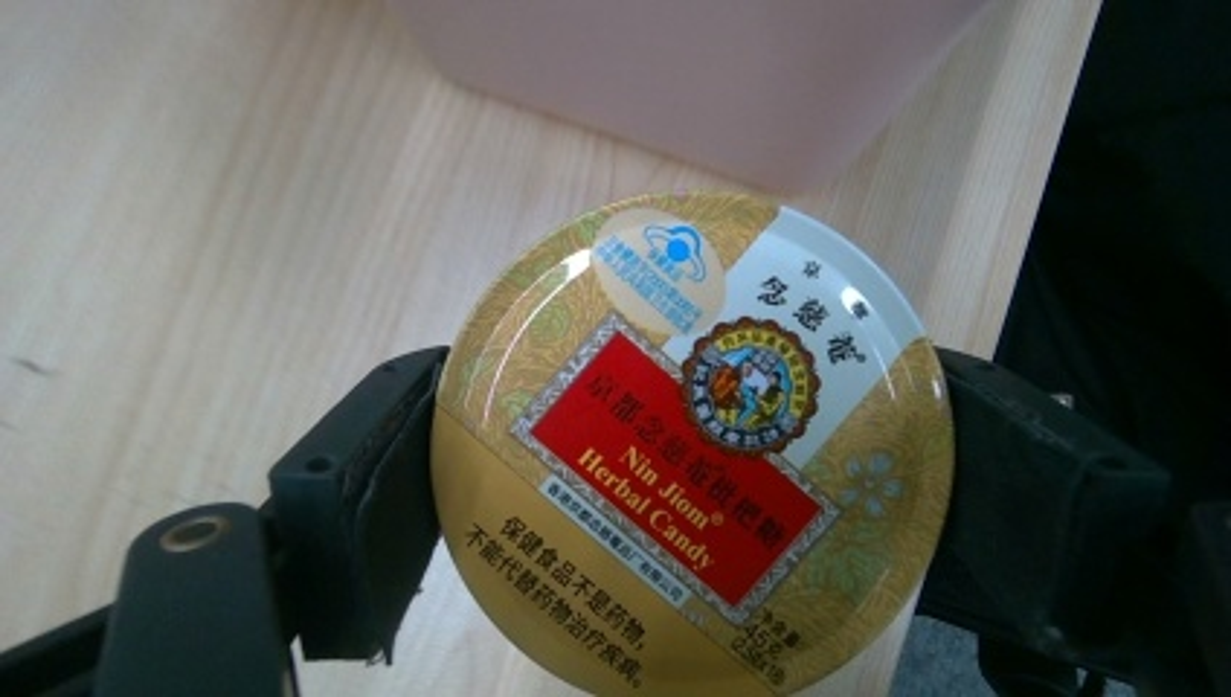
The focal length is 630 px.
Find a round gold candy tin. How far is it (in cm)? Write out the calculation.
Position in the image: (695, 428)
Endpoints: (434, 444), (950, 444)
Size in pixels = 950 - 434 = 516 px
Real size ≈ 6.4 cm
Depth = focal length * real size / size in pixels = 630 * 6.4 / 516 = 7.8 cm
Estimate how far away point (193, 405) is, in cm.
20.6
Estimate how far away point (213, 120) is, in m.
0.214
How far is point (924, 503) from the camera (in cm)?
7.7
